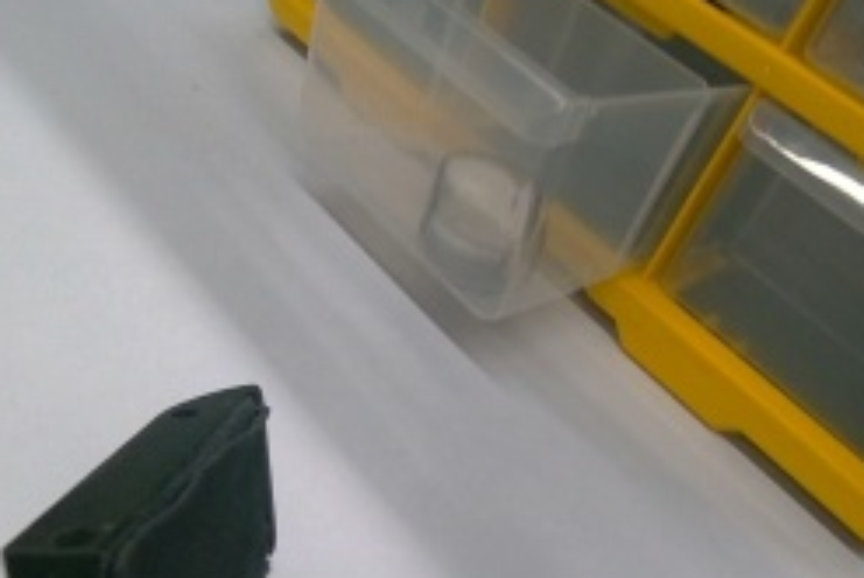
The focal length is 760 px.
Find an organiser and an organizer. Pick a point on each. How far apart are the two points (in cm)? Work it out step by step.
Organiser: at (508, 120), depth ≈ 20.0 cm
Organizer: at (862, 68), depth ≈ 23.2 cm
Difference in the image plane ≈ 11.2 cm
Depth difference = 23.2 - 20.0 = 3.2 cm
Total distance = sqrt(difference in the image plane^2 + depth difference^2) = sqrt(11.2^2 + 3.2^2) = 11.6 cm
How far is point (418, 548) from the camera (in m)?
0.201
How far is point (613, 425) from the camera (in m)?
0.268
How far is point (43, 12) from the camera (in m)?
0.328
